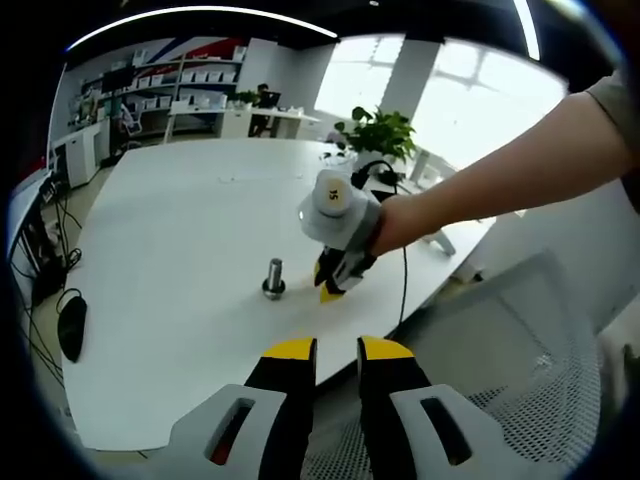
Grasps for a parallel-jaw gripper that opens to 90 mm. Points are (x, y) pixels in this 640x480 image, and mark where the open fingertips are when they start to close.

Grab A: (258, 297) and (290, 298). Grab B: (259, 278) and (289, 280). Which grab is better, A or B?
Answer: B

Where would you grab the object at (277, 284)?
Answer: [[253, 276], [295, 278]]

